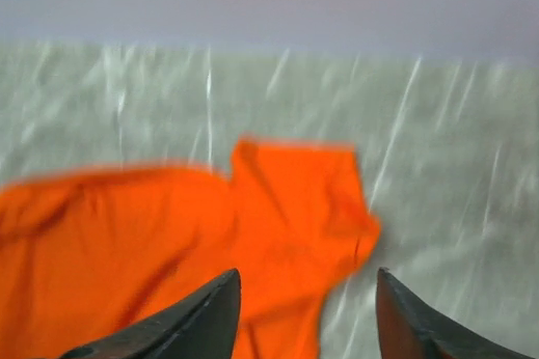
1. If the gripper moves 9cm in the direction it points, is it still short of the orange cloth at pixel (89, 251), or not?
Yes.
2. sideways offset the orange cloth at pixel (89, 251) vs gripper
Left by 23.2cm.
